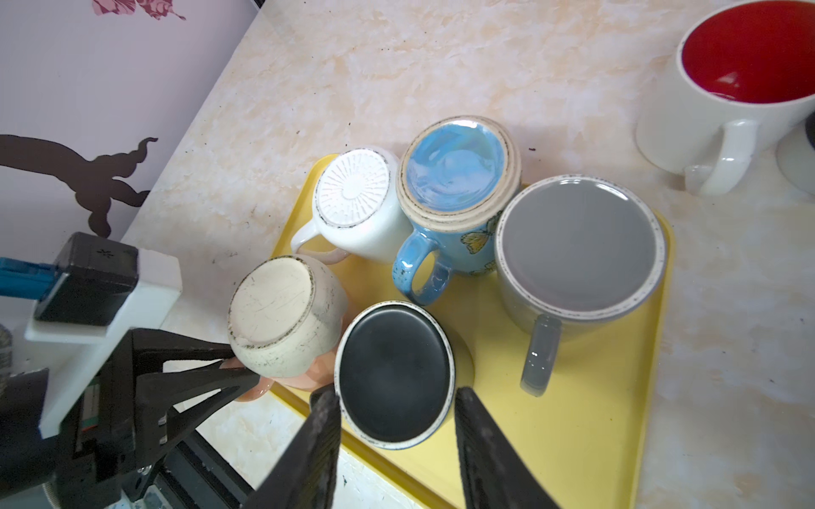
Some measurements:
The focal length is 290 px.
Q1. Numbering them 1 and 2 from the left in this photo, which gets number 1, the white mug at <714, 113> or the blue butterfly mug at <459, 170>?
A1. the blue butterfly mug

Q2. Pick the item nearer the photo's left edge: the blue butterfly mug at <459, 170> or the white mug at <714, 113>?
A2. the blue butterfly mug

